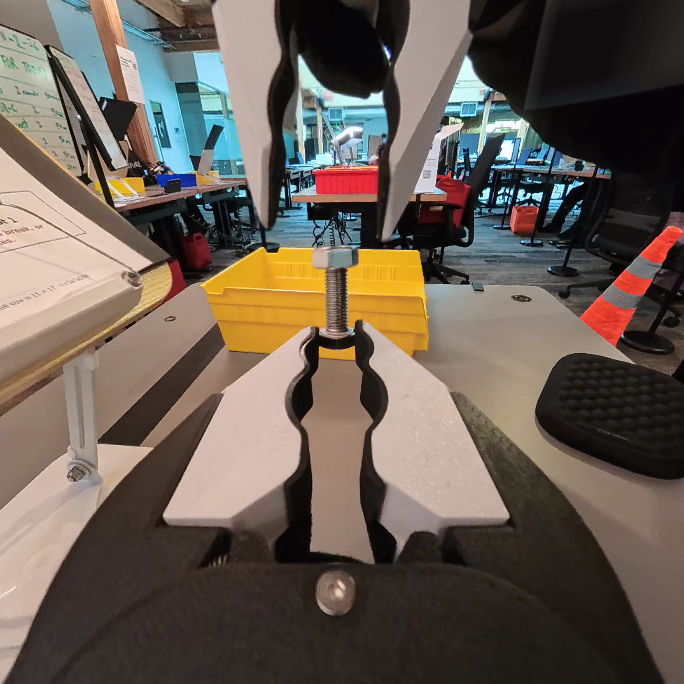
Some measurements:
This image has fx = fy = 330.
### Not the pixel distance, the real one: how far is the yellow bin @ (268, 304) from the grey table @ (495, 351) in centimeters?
32.0 centimeters.

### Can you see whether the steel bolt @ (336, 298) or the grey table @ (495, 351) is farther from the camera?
The grey table.

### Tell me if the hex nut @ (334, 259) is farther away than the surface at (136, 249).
No.

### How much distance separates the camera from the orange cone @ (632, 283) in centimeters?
125.6 centimeters.

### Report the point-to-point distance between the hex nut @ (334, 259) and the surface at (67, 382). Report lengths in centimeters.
22.2 centimeters.

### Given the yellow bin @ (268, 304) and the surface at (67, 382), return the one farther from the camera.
The yellow bin @ (268, 304).

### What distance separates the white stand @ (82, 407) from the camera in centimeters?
23.6 centimeters.

